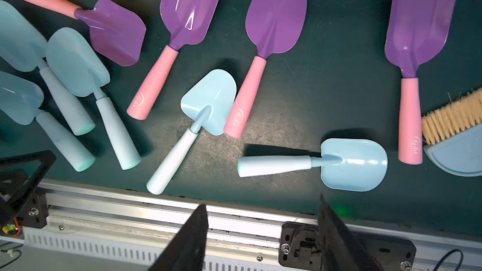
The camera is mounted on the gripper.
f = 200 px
In tool terms, how much left/right and up/down until the tool tip points at the purple shovel near (423, 3) (cm)? A rough figure will do. Leave out the unit. Use signs: + is right and down.

(+19, -8)

How far is it, along the gripper's heading, from the fingertips to the purple shovel near (423, 3) (cm)? A rough figure will do. Leave out the unit.

20

